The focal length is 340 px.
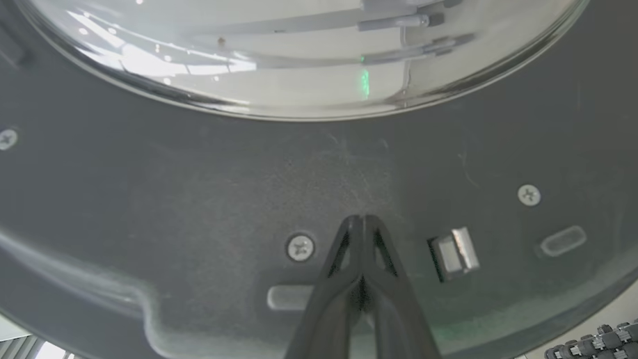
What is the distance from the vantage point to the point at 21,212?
0.414ft

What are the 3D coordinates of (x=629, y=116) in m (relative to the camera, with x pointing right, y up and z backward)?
(0.133, 0.027, -0.135)

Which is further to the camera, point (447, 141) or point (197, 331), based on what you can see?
point (447, 141)

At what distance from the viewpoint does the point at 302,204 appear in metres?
0.13

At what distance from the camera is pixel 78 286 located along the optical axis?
0.12 metres

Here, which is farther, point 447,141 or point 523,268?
point 447,141

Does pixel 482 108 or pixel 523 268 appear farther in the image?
pixel 482 108

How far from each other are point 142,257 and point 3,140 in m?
0.08

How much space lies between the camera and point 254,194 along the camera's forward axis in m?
0.13

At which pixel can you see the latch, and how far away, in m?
(454, 254), 0.117 m

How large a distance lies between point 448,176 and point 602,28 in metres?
0.11

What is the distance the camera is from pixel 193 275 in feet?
0.39

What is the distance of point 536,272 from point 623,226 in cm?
4.3

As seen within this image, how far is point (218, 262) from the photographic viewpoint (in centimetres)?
12.0

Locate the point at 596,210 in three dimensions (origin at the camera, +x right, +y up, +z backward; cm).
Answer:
(10.7, -1.2, -12.2)

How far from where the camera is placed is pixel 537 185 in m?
0.13

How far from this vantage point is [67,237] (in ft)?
0.40

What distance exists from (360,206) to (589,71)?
0.12 m
